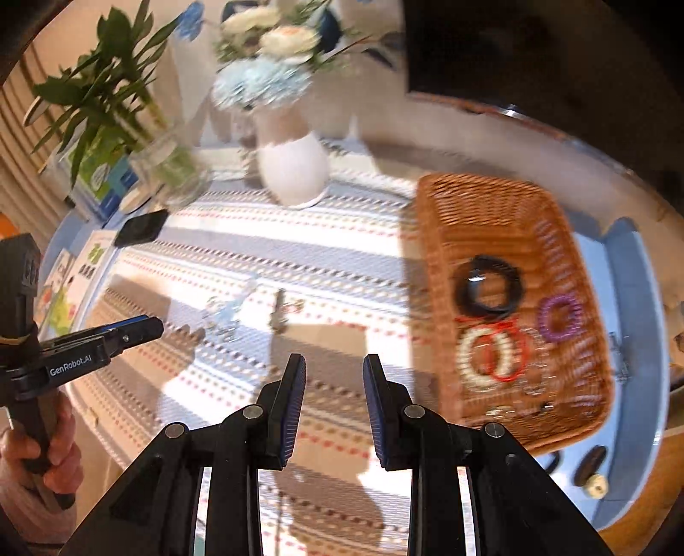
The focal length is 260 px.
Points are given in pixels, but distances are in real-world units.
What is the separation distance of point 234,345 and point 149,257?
0.272 m

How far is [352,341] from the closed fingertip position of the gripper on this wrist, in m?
0.137

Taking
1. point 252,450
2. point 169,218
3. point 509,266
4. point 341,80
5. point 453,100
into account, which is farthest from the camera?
point 169,218

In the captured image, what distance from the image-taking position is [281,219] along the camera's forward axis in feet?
1.187

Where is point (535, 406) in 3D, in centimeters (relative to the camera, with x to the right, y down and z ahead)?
(19.3, 11.1, 18.5)

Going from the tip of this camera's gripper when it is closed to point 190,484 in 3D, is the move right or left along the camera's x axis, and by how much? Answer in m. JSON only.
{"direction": "left", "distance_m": 0.043}

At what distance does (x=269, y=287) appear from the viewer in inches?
12.24

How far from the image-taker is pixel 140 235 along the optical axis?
0.415 meters

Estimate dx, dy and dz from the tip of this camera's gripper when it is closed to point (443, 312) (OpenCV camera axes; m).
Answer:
(0.082, -0.021, 0.064)

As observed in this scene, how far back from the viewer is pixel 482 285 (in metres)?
0.245

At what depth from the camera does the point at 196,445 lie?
6.4 cm

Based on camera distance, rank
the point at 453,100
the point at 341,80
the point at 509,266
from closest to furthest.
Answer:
the point at 453,100 < the point at 509,266 < the point at 341,80

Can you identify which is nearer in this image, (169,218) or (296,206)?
(296,206)

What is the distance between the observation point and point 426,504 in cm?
4.3

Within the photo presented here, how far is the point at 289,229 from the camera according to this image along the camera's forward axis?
34.9 cm

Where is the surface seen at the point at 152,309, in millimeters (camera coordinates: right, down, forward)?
(-280, 26, 330)

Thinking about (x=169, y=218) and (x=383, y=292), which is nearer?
(x=383, y=292)

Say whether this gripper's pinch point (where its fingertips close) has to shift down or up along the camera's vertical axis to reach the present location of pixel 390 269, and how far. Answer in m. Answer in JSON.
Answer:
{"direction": "up", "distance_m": 0.062}

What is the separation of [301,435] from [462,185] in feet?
1.041

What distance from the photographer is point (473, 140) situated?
0.294 m

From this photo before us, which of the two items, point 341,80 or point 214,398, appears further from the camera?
point 341,80

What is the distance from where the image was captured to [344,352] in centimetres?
26.0

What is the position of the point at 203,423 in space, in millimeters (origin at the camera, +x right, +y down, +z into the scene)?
(-150, 148, 243)

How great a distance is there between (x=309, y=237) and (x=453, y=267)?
18.2cm

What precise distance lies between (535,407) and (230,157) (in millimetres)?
596

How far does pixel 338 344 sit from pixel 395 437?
0.638 ft

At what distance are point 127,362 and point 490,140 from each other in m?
0.622
